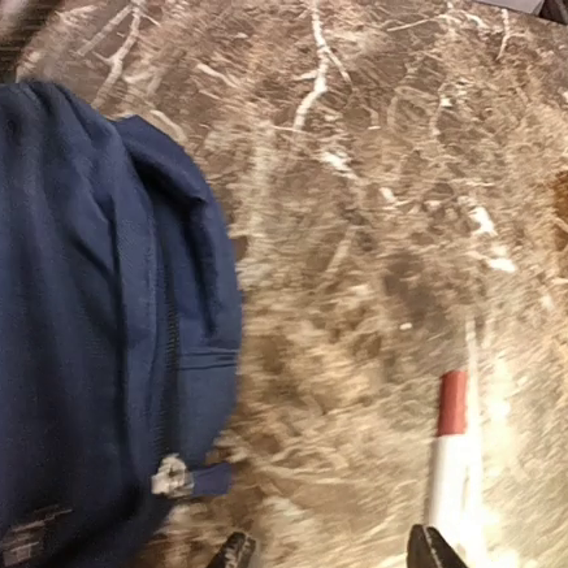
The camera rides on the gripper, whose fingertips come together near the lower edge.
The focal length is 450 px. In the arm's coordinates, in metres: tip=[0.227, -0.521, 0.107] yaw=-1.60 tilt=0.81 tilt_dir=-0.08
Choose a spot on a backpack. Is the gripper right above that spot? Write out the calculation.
Backpack: at (82, 315)
Where the gripper would land: (322, 520)
Error right in the image ≈ -0.086 m
Error up in the image ≈ 0.070 m
Image right, in the arm's axes = (cos(yaw), sin(yaw)) = (cos(-1.60), sin(-1.60)) = (-0.029, -1.000)
Image up, in the arm's axes = (-sin(yaw), cos(yaw)) = (1.000, -0.029)
Move = error right · image right + error up · image up = -0.086 · (-0.029, -1.000) + 0.070 · (1.000, -0.029) = (0.072, 0.084) m
Goal = tip + move = (0.227, -0.521) + (0.072, 0.084) = (0.299, -0.437) m
Length of the move = √(0.072² + 0.084²) = 0.111 m
Lined up (within 0.02 m)? 0.111 ≥ 0.02, so no
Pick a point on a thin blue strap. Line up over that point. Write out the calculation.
Thin blue strap: at (212, 480)
Where the gripper would land: (322, 520)
Error right in the image ≈ -0.047 m
Error up in the image ≈ 0.018 m
Image right, in the arm's axes = (cos(yaw), sin(yaw)) = (cos(-1.60), sin(-1.60)) = (-0.029, -1.000)
Image up, in the arm's axes = (-sin(yaw), cos(yaw)) = (1.000, -0.029)
Move = error right · image right + error up · image up = -0.047 · (-0.029, -1.000) + 0.018 · (1.000, -0.029) = (0.019, 0.046) m
Goal = tip + move = (0.227, -0.521) + (0.019, 0.046) = (0.246, -0.475) m
Length of the move = √(0.019² + 0.046²) = 0.050 m
Lined up already (within 0.02 m)? 0.050 ≥ 0.02, so no
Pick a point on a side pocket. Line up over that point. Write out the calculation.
Side pocket: at (207, 377)
Where the gripper would land: (322, 520)
Error right in the image ≈ -0.045 m
Error up in the image ≈ 0.057 m
Image right, in the arm's axes = (cos(yaw), sin(yaw)) = (cos(-1.60), sin(-1.60)) = (-0.029, -1.000)
Image up, in the arm's axes = (-sin(yaw), cos(yaw)) = (1.000, -0.029)
Move = error right · image right + error up · image up = -0.045 · (-0.029, -1.000) + 0.057 · (1.000, -0.029) = (0.058, 0.043) m
Goal = tip + move = (0.227, -0.521) + (0.058, 0.043) = (0.285, -0.478) m
Length of the move = √(0.058² + 0.043²) = 0.072 m
Lined up already (within 0.02 m)? 0.072 ≥ 0.02, so no
